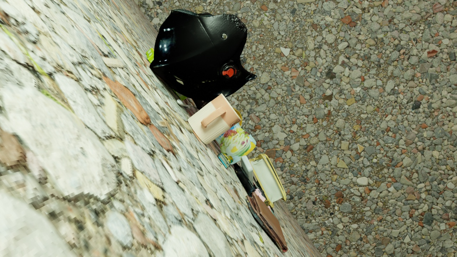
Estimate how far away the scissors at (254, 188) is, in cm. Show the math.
Opposite edges: (234, 168), (273, 212)
True span across the view ≈ 20.9 cm
Span in pixels = sqrt((273 - 234)^2 + (212 - 168)^2) = 59 px
Focal length ≈ 330 px
Distance from the camera = focal length * true span / span in pixels = 330 * 20.9 / 59 = 116.9 cm
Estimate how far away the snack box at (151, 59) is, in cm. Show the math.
Opposite edges: (147, 50), (182, 100)
True span across the view ≈ 17.5 cm
Span in pixels = sqrt((182 - 147)^2 + (100 - 50)^2) = 61 px
Distance from the camera = focal length * true span / span in pixels = 330 * 17.5 / 61 = 94.7 cm
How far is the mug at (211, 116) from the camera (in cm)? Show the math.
Opposite edges: (194, 134), (231, 106)
True span across the view ≈ 11.0 cm
Span in pixels = sqrt((231 - 194)^2 + (134 - 106)^2) = 46 px
Distance from the camera = focal length * true span / span in pixels = 330 * 11.0 / 46 = 78.9 cm
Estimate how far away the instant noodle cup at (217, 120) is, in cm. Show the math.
Opposite edges: (194, 133), (231, 105)
True span across the view ≈ 15.0 cm
Span in pixels = sqrt((231 - 194)^2 + (133 - 105)^2) = 46 px
Distance from the camera = focal length * true span / span in pixels = 330 * 15.0 / 46 = 107.6 cm
